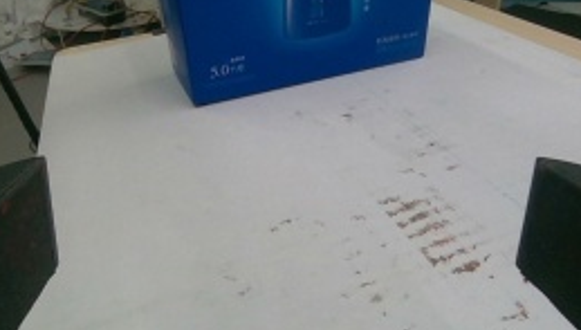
Can you tell me whether point (x=198, y=295) or point (x=102, y=196) is closer to the camera?
=> point (x=198, y=295)
Give me the range from the camera to point (x=575, y=99). Answer in centimetres.
=> about 42.9 cm
I'd like to know how much farther point (x=12, y=131) is than point (x=384, y=241) from where the camera is. Answer in centimetres.
=> about 159.9 cm
Is point (x=1, y=23) or point (x=133, y=324) the nearer one?
=> point (x=133, y=324)
Distance of point (x=198, y=295) relative to point (x=1, y=23) in centimetres?
=> about 297.7 cm
What distance separates point (x=133, y=324) from point (x=384, y=241) in centimetres?
=> about 14.8 cm
